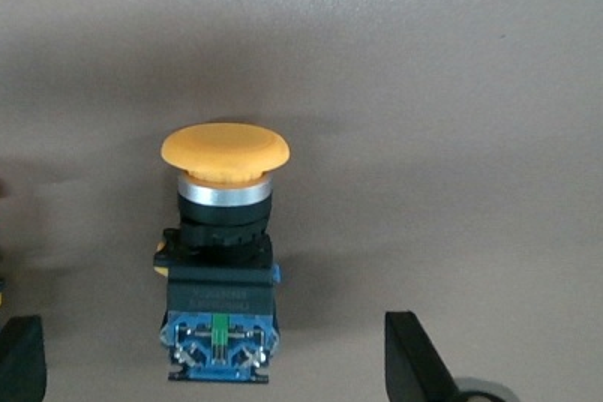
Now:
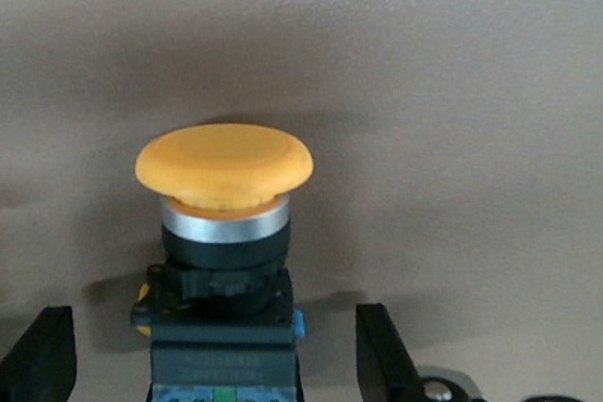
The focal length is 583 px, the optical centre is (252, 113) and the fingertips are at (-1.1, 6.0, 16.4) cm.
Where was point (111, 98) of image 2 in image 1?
[140, 101]
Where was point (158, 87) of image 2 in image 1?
[176, 94]
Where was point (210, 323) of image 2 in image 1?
[211, 266]
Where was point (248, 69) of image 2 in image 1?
[244, 82]
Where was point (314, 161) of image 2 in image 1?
[291, 150]
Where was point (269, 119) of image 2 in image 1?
[260, 119]
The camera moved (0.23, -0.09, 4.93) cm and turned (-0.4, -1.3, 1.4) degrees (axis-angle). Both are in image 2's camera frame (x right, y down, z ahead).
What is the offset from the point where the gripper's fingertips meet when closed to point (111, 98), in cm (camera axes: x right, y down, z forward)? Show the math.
Same point in image 1: (140, 101)
Lens distortion: small
Without the rotation = (140, 101) rotated by (0.4, 1.3, -1.4) degrees = (153, 100)
Disparity in x = 153 - 111 = 42 px
Pixels from centre = 153 - 252 = -99 px
Depth = (focal length * move right - pixels from centre * move ahead) / disparity = (583 * 0.23 - (-99) * 4.93) / 42 = (134.09 - (-488.07)) / 42 = 622.16 / 42 = 14.8 cm
Right of the camera = (x - centre x) * depth / focal length = (111 - 252) * 14.8 / 583 = -3.6 cm
Down from the camera = (y - centre y) * depth / focal length = (98 - 113) * 14.8 / 583 = -0.4 cm
Offset = (right, down, depth) - fingertips = (-3.6, -0.4, 14.8) - (-1.1, 6.0, 16.4) = (-2.5, -6.4, -1.6) cm
Is that point where the fingertips would close? no
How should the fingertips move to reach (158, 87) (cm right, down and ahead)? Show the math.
Same point in image 1: (176, 94)
Lens distortion: small
Without the rotation = (176, 94) rotated by (0.4, 1.3, -1.4) degrees = (189, 92)
Disparity in x = 189 - 158 = 31 px
Pixels from centre = 189 - 252 = -63 px
Depth = (focal length * move right - pixels from centre * move ahead) / disparity = (583 * 0.23 - (-63) * 4.93) / 31 = (134.09 - (-310.59)) / 31 = 444.68 / 31 = 14.3 cm
Right of the camera = (x - centre x) * depth / focal length = (158 - 252) * 14.3 / 583 = -2.3 cm
Down from the camera = (y - centre y) * depth / focal length = (87 - 113) * 14.3 / 583 = -0.6 cm
Offset = (right, down, depth) - fingertips = (-2.3, -0.6, 14.3) - (-1.1, 6.0, 16.4) = (-1.2, -6.6, -2.1) cm
Is that point where the fingertips would close? no
